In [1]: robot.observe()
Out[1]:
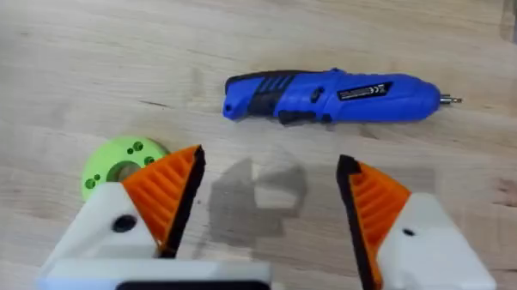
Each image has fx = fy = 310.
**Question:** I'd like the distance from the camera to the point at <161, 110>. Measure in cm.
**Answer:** About 33.6 cm

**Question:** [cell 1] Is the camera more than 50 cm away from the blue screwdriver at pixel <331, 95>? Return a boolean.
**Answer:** False

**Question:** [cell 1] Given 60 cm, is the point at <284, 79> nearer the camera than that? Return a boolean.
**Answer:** True

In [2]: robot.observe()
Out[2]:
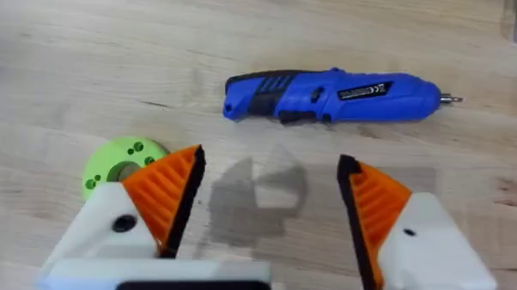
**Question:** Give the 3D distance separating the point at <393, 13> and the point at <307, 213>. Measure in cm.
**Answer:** About 23.5 cm

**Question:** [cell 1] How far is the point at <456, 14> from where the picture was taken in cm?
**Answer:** About 33.4 cm

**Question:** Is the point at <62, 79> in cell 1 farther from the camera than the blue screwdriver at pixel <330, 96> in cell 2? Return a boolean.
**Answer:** True

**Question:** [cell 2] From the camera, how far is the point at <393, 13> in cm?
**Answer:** About 33.8 cm

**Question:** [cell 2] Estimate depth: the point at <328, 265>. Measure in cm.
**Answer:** About 30.0 cm

